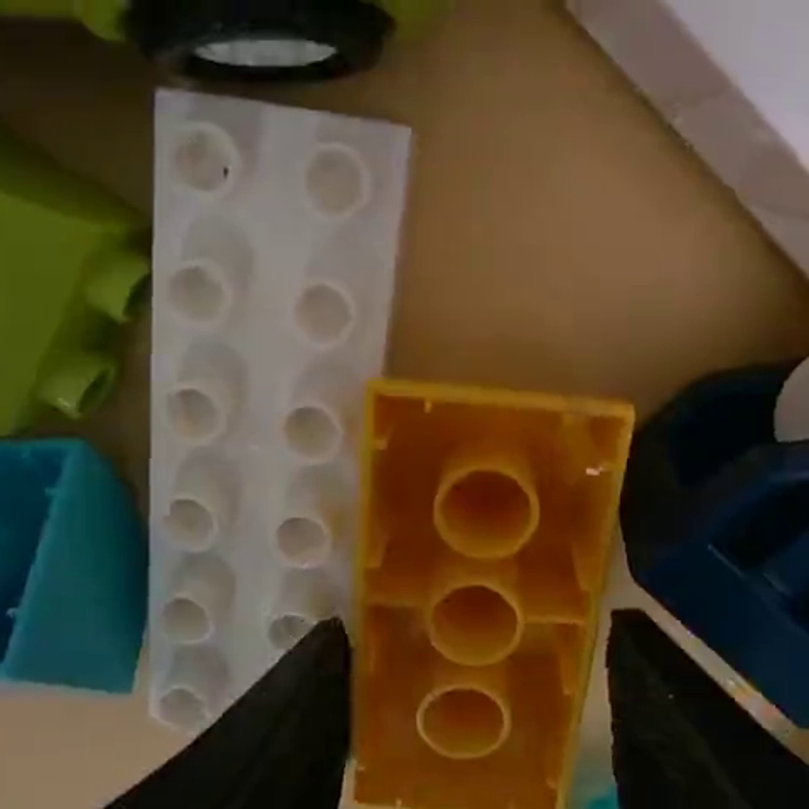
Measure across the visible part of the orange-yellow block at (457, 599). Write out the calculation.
Physical size: about 3.1 cm
Opposite edges: (356, 590), (597, 613)
Size in the image = sqrt((597 - 356)^2 + (613 - 590)^2) = 242 px
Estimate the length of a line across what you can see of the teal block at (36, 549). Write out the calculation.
Physical size: about 3.3 cm
Opposite edges: (36, 440), (36, 685)
Size in the image = 685 - 440 = 245 px
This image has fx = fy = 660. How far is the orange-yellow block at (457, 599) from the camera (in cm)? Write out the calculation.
Distance = focal length * physical size / size in the image = 660 * 3.1 / 242 = 8.5 cm
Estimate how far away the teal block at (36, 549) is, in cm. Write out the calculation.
Distance = focal length * physical size / size in the image = 660 * 3.3 / 245 = 8.9 cm
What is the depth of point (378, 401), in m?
0.079
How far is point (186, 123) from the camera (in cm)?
8.3
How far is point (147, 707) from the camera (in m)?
0.123
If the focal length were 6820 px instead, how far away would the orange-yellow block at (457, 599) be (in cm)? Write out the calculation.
Distance = focal length * physical size / size in the image = 6820 * 3.1 / 242 = 87.4 cm
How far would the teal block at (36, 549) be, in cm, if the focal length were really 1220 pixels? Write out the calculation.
Distance = focal length * physical size / size in the image = 1220 * 3.3 / 245 = 16.4 cm
